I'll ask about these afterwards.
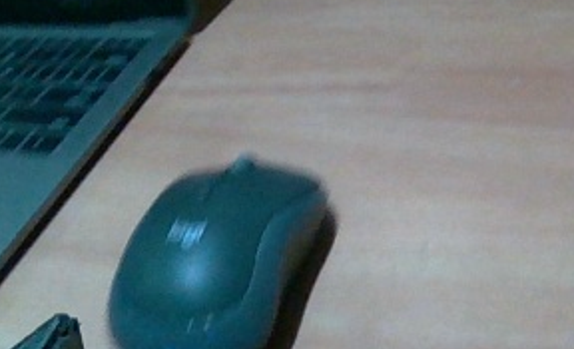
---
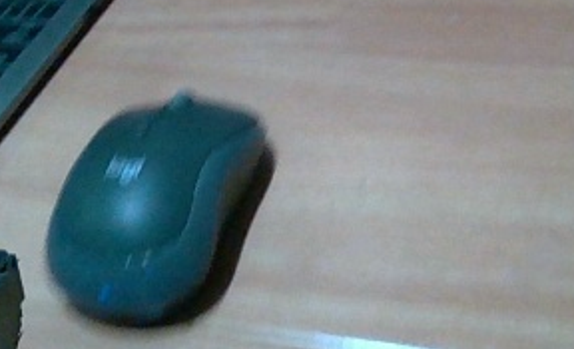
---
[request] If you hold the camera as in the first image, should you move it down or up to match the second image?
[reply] down
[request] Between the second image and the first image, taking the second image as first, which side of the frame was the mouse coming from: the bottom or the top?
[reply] the top
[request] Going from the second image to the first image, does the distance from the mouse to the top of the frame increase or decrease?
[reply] increase
